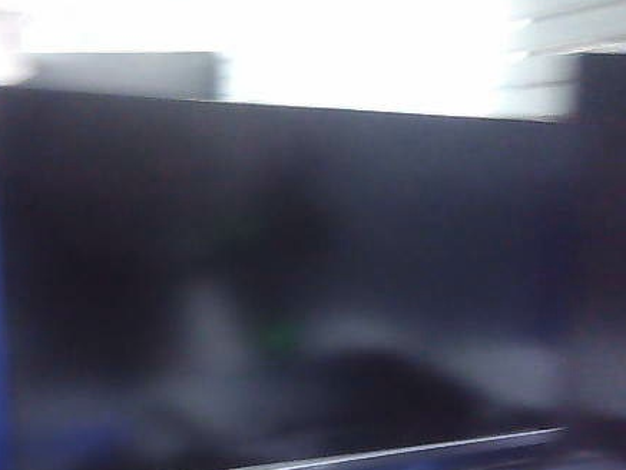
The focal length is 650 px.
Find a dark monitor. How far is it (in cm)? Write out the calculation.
Pixel: (247, 284)
Opposite edges: (282, 107), (301, 458)
Size in pixels = sqrt((301 - 282)^2 + (458 - 107)^2) = 352 px
Actual size: about 33.3 cm
Distance = focal length * actual size / size in pixels = 650 * 33.3 / 352 = 61.5 cm
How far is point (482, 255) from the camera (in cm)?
67.2
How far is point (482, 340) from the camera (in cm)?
69.8
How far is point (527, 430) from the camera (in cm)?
75.4
